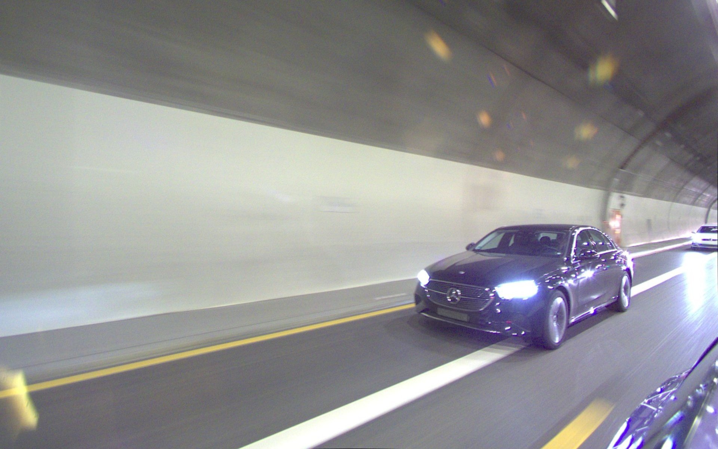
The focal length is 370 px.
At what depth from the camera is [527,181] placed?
13.3 m

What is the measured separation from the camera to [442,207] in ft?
33.6

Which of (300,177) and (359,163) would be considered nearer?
(300,177)

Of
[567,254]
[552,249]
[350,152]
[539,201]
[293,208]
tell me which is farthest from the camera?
[539,201]

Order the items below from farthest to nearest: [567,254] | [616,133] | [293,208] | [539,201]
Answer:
[616,133], [539,201], [293,208], [567,254]

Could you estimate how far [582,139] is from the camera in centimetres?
1420

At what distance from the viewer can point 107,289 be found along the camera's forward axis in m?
4.99

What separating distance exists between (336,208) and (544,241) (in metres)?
4.24

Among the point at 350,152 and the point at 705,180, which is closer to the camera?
the point at 350,152

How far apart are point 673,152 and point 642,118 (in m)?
8.44

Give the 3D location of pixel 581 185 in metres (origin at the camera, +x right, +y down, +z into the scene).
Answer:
(10.15, -1.50, 16.58)

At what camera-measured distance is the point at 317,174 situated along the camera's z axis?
7465 mm

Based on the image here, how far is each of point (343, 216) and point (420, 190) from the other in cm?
270

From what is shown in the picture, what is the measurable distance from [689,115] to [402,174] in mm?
17991

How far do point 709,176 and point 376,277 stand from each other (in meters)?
38.4

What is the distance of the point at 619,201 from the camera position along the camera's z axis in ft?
67.7

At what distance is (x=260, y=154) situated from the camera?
21.8 ft

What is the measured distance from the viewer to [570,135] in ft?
44.7

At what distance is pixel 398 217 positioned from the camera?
9.06 m

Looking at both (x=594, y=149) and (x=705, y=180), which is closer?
(x=594, y=149)

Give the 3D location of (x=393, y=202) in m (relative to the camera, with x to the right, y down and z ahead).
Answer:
(0.97, -0.41, 9.01)

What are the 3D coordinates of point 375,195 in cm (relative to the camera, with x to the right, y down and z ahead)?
(49, -56, 859)

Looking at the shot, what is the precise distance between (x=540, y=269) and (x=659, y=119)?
17484mm
